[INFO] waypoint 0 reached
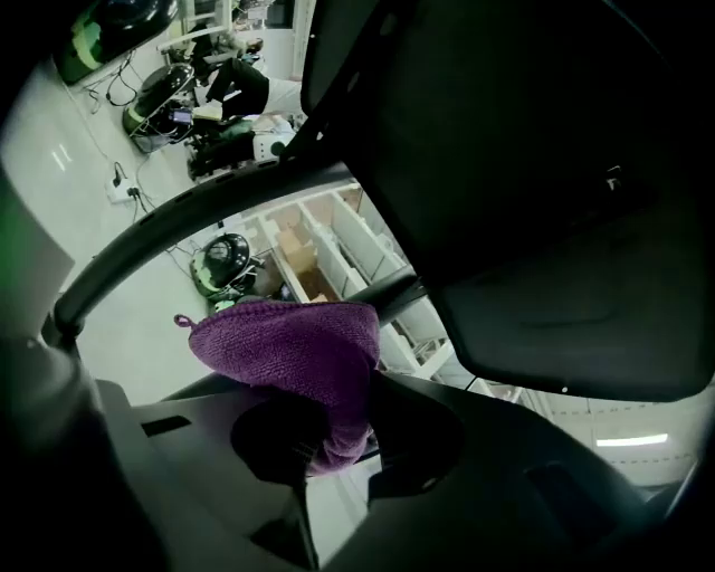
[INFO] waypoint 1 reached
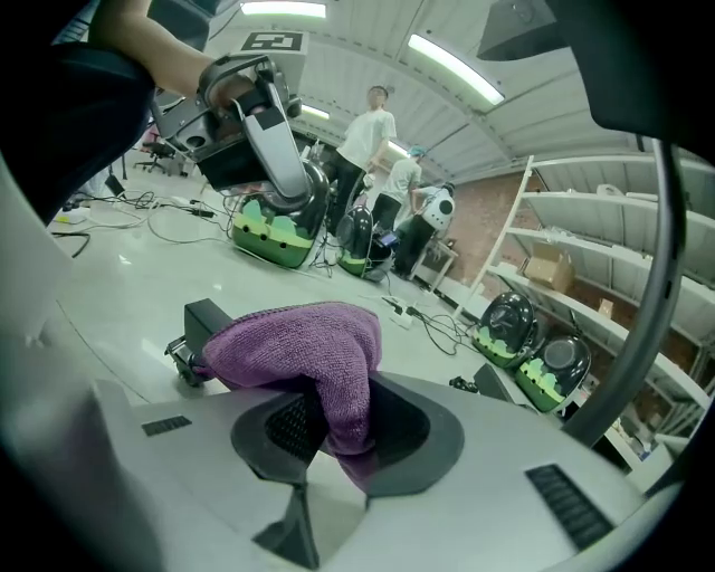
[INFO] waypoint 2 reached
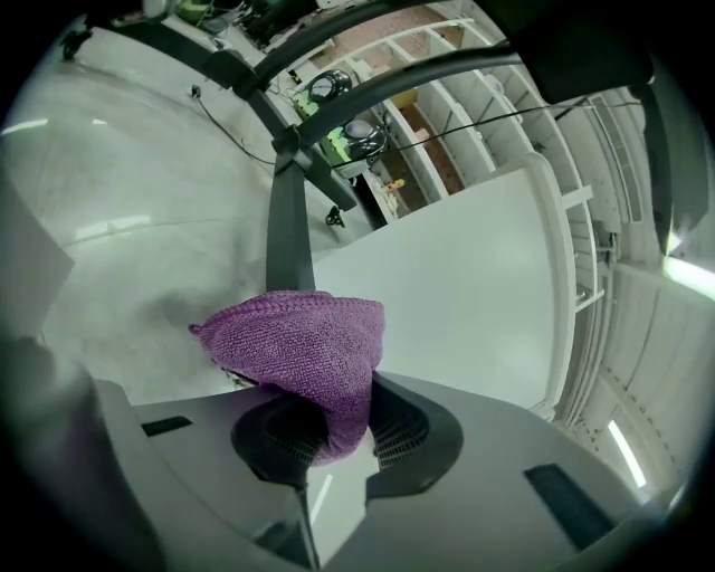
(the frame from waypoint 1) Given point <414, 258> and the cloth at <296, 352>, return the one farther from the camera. point <414, 258>
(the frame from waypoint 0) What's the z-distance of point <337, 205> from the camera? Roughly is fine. ~6 ft
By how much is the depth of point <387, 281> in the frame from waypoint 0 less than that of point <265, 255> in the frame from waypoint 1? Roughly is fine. 1 ft
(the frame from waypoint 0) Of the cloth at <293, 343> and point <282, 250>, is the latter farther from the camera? yes
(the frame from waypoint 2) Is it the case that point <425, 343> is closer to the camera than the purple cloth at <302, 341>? no
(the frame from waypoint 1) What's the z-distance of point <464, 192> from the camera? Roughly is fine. ~10 ft
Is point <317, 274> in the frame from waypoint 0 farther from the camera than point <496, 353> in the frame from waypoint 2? yes
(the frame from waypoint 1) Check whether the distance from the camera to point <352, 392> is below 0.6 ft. yes
